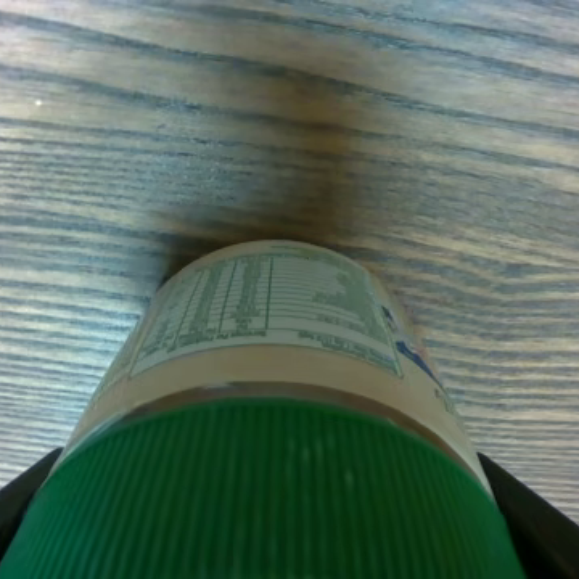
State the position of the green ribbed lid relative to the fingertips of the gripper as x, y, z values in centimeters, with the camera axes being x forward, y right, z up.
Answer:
(-4.1, -0.3, 1.4)
